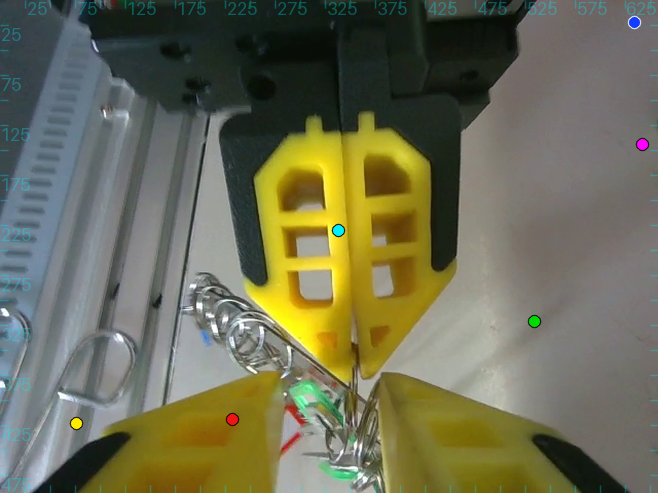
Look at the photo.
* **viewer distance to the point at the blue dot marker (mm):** 434
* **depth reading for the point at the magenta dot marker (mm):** 378
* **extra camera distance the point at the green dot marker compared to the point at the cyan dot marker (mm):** 214
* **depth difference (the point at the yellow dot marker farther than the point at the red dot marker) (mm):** 176
